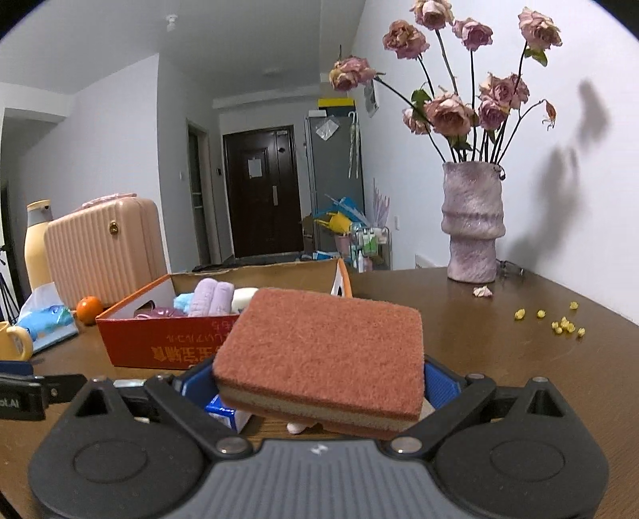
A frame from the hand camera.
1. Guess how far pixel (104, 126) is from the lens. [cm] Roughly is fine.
216 cm
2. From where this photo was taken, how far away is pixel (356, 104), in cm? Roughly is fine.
263 cm
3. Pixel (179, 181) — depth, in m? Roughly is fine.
2.90 m
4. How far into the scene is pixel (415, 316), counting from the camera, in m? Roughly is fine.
0.15 m
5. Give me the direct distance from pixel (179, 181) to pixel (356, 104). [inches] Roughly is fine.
82 in
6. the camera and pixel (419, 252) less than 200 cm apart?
Yes
